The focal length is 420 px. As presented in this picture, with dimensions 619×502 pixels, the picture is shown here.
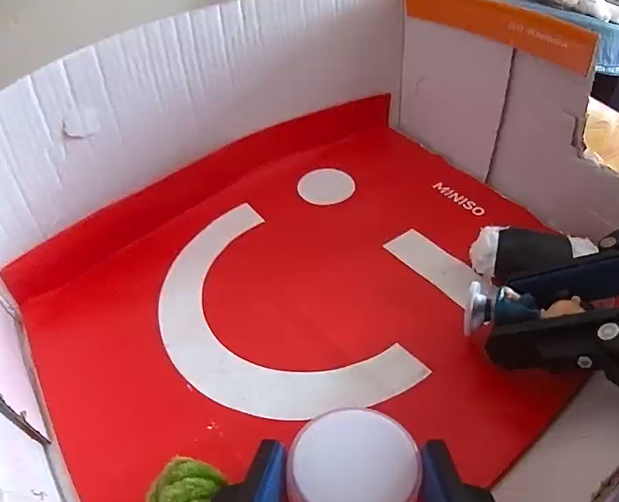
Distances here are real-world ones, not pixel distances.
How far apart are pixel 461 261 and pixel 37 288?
0.213m

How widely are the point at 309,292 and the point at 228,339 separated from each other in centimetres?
4.1

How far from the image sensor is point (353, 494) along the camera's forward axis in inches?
3.88

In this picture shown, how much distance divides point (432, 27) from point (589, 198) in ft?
0.441

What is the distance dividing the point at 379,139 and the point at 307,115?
0.176 feet

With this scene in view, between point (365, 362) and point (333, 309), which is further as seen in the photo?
point (333, 309)

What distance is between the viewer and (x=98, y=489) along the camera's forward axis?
120 millimetres

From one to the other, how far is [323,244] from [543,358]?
118mm

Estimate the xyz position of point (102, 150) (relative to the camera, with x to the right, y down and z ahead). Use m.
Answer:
(-0.101, -0.053, 0.186)

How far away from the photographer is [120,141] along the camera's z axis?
0.622ft

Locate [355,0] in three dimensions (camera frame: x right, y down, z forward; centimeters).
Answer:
(2.2, -15.1, 21.8)

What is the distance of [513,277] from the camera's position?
0.153 m

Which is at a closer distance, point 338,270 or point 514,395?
point 514,395

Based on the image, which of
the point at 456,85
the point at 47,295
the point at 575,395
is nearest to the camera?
the point at 575,395

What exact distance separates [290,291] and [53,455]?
4.85 inches

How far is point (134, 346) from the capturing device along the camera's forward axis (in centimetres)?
16.7

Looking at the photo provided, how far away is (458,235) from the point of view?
8.06 inches

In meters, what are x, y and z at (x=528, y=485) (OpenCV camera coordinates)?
(0.064, 0.066, 0.097)

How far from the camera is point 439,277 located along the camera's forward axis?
0.603 ft

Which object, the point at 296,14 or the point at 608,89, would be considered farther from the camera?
the point at 608,89

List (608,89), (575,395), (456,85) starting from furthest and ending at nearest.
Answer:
(608,89)
(456,85)
(575,395)

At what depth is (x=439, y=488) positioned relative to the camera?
8.4 cm

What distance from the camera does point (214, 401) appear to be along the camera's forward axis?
0.145 m
